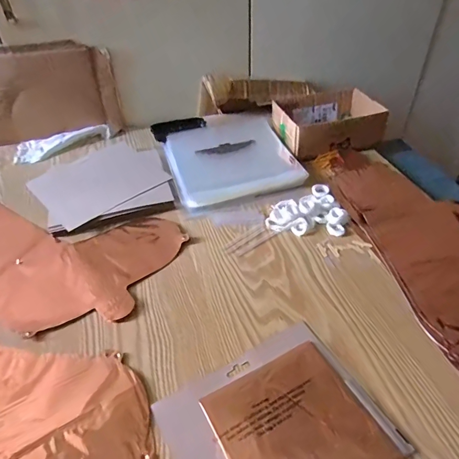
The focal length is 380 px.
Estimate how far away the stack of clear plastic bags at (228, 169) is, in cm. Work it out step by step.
Endpoints: (179, 195), (304, 168)
True span ≈ 23.8 cm
Span in pixels = √((304 − 179)² + (195 − 168)²) = 128 px
Depth = focal length × true span / span in pixels = 380 × 23.8 / 128 = 70.7 cm
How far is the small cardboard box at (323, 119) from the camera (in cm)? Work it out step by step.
Endpoints: (275, 131), (389, 112)
True span ≈ 22.9 cm
Span in pixels = √((389 − 275)² + (131 − 112)²) = 116 px
Depth = focal length × true span / span in pixels = 380 × 22.9 / 116 = 75.0 cm
